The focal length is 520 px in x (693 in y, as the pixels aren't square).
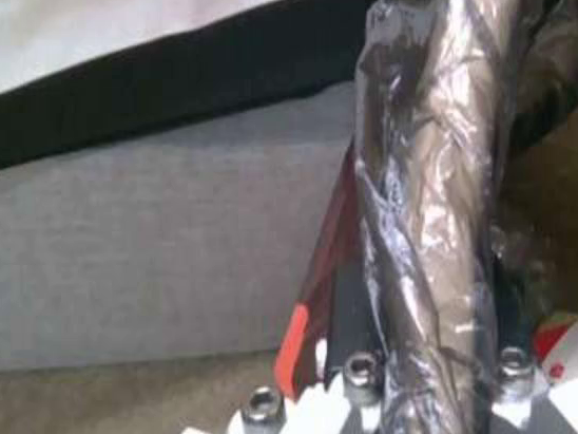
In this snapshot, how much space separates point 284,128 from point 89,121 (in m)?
0.098

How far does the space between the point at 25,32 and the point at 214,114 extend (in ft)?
0.306

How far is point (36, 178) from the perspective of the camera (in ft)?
0.977

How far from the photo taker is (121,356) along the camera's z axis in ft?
1.340

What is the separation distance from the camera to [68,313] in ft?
1.223

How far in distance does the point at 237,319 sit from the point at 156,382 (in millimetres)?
88

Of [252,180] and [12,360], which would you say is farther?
[12,360]

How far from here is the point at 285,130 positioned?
0.936 ft

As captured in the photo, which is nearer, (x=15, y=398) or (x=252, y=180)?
(x=252, y=180)

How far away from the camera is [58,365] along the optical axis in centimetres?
41.6

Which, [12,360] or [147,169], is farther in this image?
[12,360]

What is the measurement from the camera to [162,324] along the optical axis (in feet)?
1.267

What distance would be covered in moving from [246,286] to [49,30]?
0.193m

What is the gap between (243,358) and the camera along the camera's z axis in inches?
17.26

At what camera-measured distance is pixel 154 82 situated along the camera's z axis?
26.0 cm

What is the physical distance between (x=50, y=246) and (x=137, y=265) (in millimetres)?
50

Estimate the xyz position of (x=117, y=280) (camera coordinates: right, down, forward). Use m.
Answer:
(-0.109, 0.031, 0.353)

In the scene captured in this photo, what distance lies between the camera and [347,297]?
0.390 feet

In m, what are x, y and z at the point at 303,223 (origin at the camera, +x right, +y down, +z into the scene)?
(0.010, 0.003, 0.330)

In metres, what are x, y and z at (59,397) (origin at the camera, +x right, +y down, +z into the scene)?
(-0.175, 0.105, 0.423)

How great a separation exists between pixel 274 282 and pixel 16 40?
204mm
